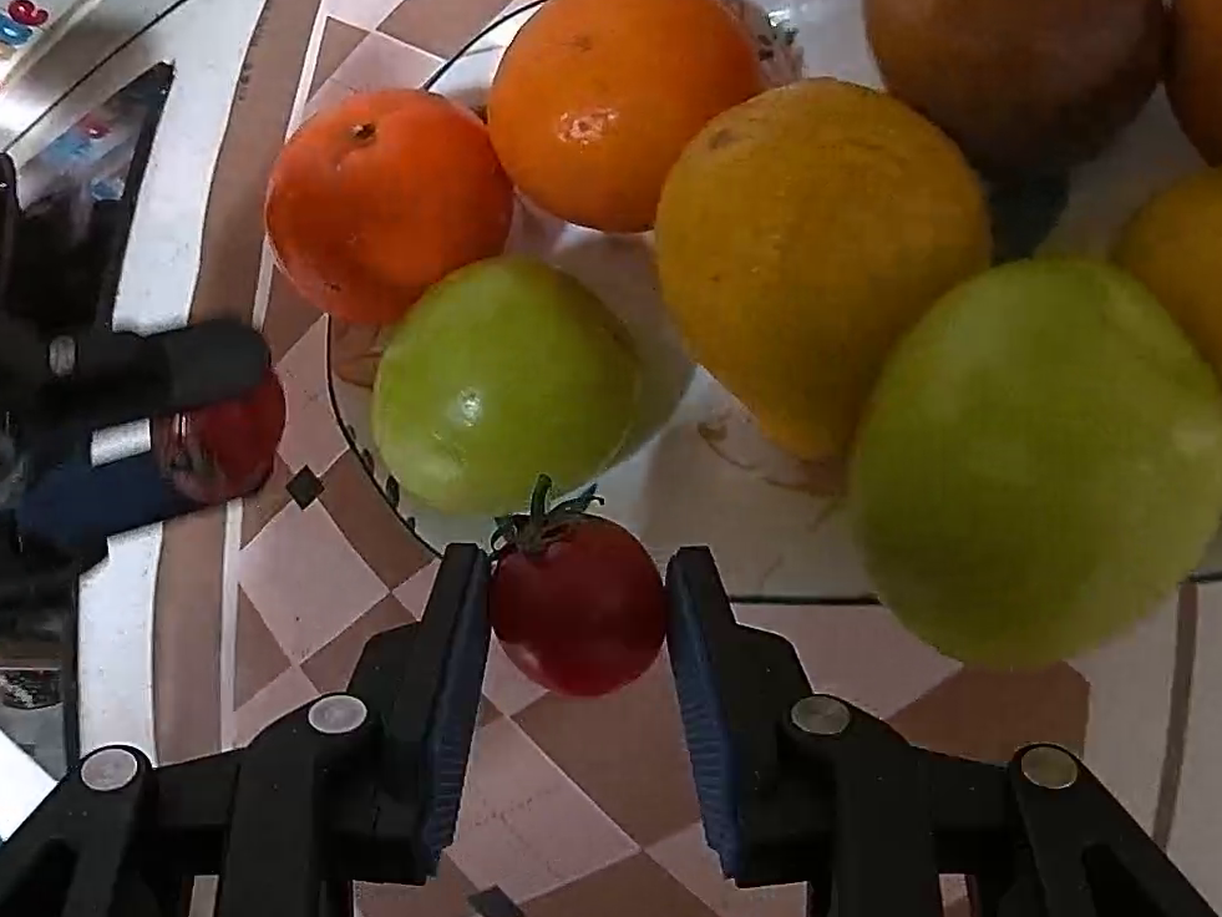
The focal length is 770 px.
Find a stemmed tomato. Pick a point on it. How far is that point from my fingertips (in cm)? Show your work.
Where the fingertips would meet: at (582, 584), depth ≈ 12.9 cm
Stemmed tomato: at (574, 604), depth ≈ 11.3 cm
Forward = object depth - fingertip depth = 11.3 - 12.9 = -1.6 cm
Right of the fingertips ≈ -0.1 cm
Down from the fingertips ≈ -0.1 cm
Straight-line distance = √(forward² + right² + down²) = √((-1.6)² + (-0.1)² + (-0.1)²) = 1.6 cm
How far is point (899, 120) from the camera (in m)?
0.114
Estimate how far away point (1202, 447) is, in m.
0.073
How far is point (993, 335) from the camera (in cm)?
8.5
